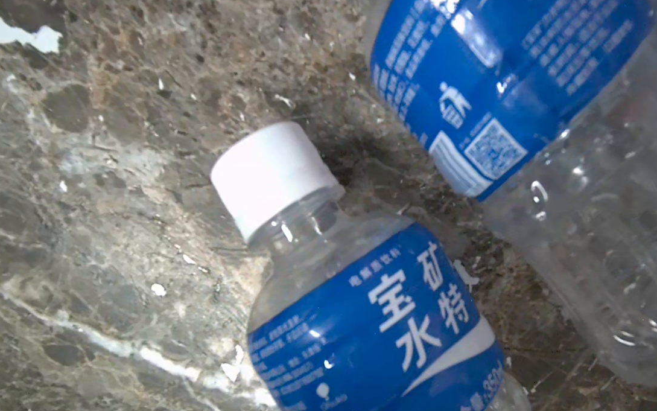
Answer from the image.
Ranking the point at (607, 189) and the point at (173, 52) by distance from the camera, which comes out farther? Format: JSON
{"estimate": "point at (173, 52)"}
Ranking the point at (285, 314) and the point at (40, 76) by distance from the camera, which comes out farther? Format: JSON
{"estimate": "point at (40, 76)"}
how far away is the point at (591, 226) from the camera in this shot
Answer in mm. Format: JSON
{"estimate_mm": 89}
Compute the depth of the point at (443, 117) in camera coordinates. Answer in mm. Format: JSON
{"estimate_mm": 102}
quick q: the point at (405, 32) under 200 mm from the cam? Format: JSON
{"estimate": true}
